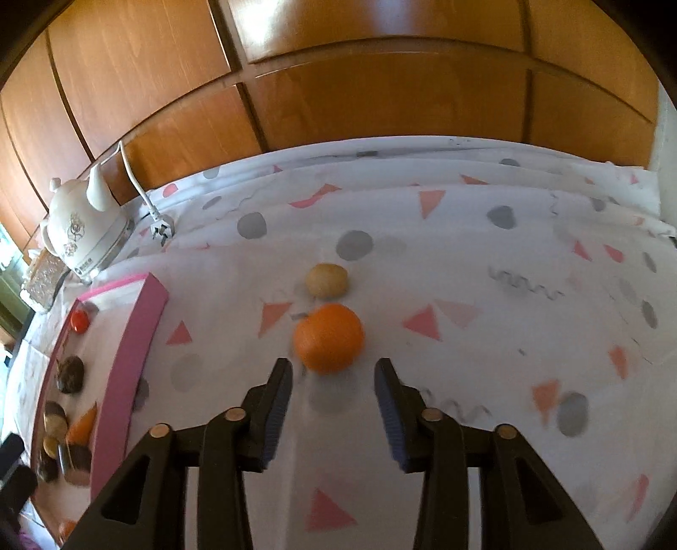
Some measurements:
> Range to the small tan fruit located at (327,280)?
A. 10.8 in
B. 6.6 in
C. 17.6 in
B. 6.6 in
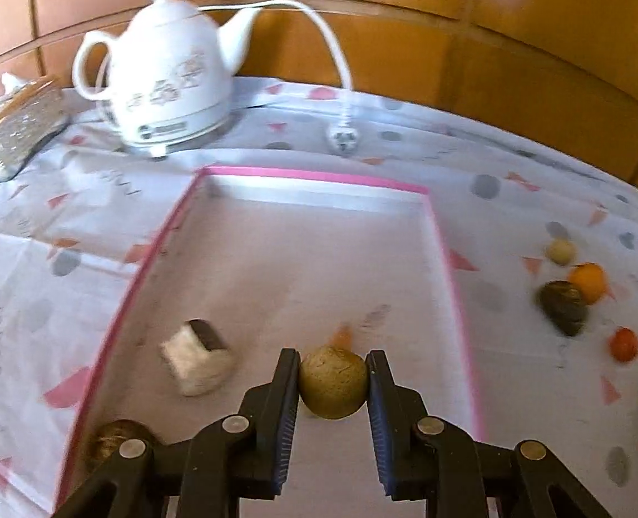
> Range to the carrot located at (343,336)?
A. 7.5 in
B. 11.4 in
A. 7.5 in
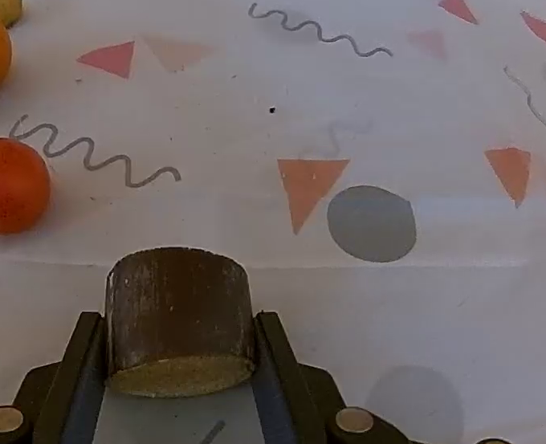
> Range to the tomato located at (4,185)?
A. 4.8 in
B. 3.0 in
A. 4.8 in
